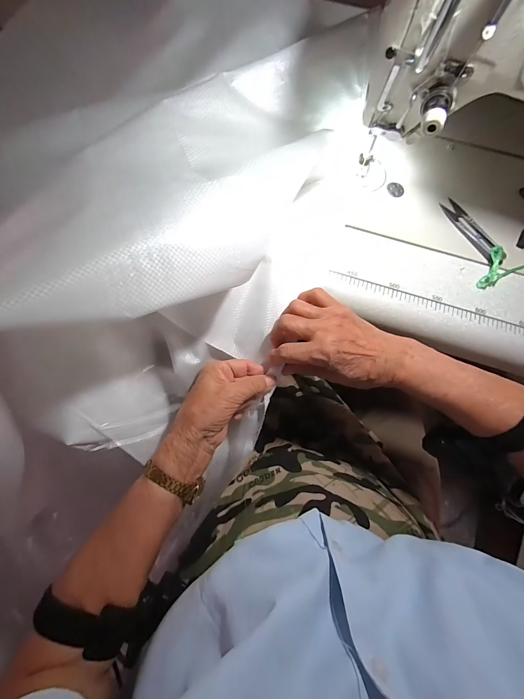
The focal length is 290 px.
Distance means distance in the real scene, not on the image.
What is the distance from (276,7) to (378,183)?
25.4 cm

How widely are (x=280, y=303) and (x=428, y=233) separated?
20.3 cm

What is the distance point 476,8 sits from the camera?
0.661 feet

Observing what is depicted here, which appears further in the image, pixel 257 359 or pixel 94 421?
pixel 257 359

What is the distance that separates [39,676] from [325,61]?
61.9 cm

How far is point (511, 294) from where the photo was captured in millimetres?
331

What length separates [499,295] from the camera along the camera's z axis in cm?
33.3

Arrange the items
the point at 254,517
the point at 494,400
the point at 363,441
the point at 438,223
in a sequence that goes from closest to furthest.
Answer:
the point at 494,400
the point at 254,517
the point at 438,223
the point at 363,441

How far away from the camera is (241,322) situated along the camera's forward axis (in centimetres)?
33.4

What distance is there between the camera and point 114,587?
9.28 inches

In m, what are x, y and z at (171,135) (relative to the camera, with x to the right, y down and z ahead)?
(-0.082, -0.193, 0.264)

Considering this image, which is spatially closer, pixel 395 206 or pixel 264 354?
pixel 264 354

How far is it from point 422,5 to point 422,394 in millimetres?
303

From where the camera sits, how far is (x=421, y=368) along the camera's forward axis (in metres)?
0.282

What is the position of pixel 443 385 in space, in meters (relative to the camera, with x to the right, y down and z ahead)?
(0.171, 0.034, 0.275)

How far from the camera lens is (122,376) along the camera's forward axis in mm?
291

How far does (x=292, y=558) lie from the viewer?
0.721 ft

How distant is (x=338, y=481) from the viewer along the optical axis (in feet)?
1.162

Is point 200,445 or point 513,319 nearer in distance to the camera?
point 200,445

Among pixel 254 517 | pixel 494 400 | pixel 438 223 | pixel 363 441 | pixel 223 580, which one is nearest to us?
pixel 223 580

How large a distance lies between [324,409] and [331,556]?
259 mm

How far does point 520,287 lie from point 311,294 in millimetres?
241

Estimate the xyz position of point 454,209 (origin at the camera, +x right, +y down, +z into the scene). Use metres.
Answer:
(0.239, -0.174, 0.363)
